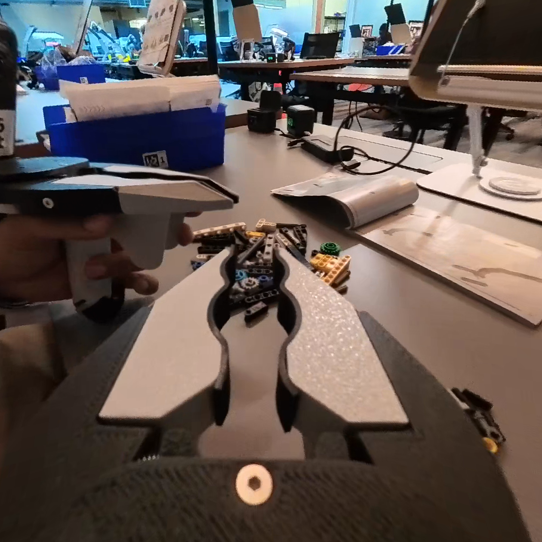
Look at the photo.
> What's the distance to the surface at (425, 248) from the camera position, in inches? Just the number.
13.2
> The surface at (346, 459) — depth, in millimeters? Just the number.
57
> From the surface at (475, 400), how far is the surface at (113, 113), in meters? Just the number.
0.539
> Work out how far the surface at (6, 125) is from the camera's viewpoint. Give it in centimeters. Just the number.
18.9
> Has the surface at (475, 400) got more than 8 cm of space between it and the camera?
Yes.
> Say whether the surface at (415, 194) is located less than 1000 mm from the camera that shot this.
Yes.
